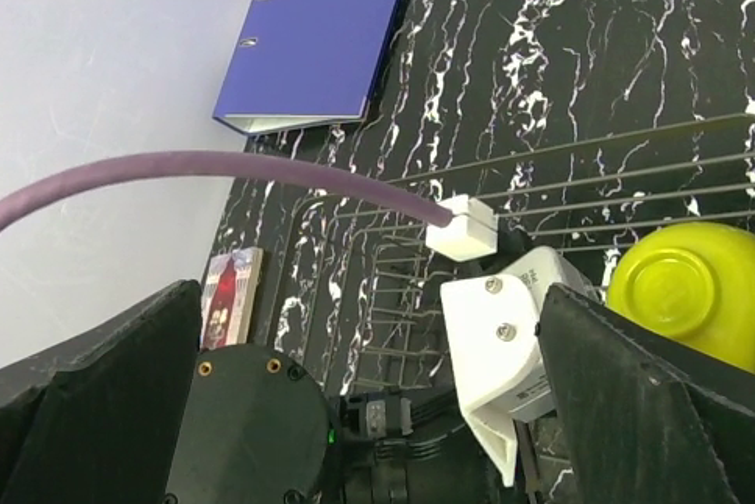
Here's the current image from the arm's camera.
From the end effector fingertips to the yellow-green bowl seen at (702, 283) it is 25.5 centimeters.
